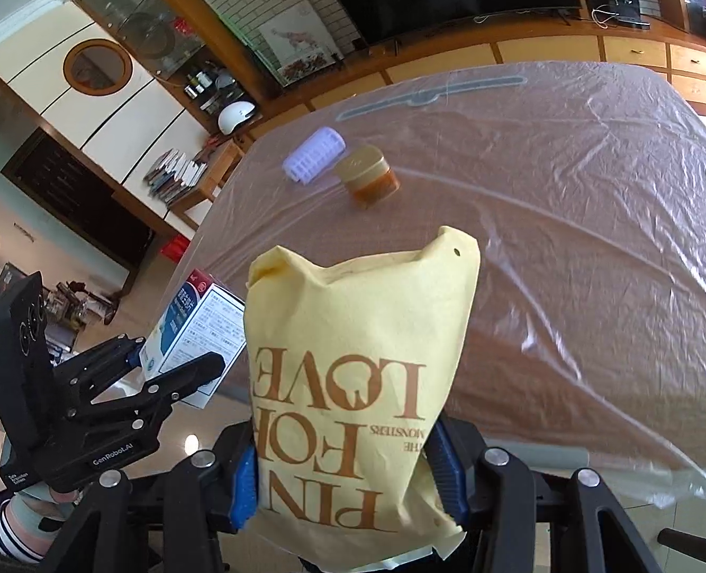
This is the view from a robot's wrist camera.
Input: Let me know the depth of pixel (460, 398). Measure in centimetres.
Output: Approx. 17.7 cm.
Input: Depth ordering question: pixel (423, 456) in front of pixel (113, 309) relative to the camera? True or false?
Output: True.
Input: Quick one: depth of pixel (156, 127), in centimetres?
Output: Approx. 169.8 cm.
